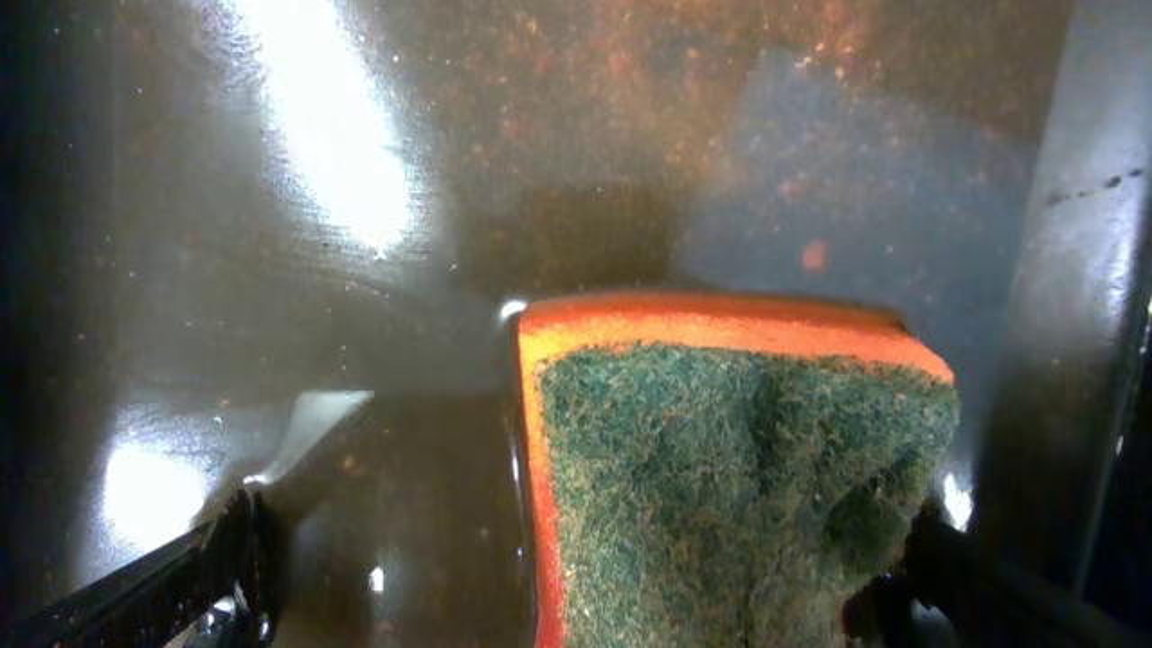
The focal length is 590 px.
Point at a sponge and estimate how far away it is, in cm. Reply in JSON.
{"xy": [742, 416], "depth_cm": 7.5}
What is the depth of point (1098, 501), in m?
0.100
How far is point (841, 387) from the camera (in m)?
0.073
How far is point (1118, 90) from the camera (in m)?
0.093
